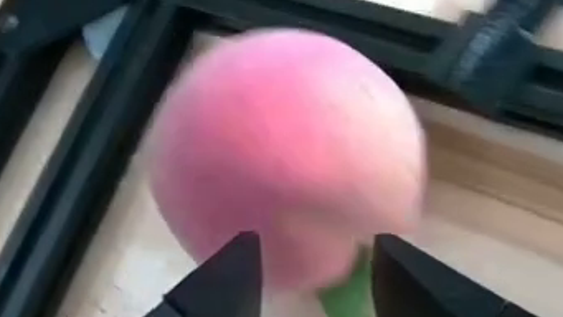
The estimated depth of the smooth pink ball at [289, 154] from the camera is 0.12 m.
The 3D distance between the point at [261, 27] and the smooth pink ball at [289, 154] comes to 0.08 m.
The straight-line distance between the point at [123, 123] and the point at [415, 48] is 0.11 m.
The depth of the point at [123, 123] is 0.20 m.
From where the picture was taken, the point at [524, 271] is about 0.16 m away.
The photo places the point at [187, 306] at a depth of 0.07 m.
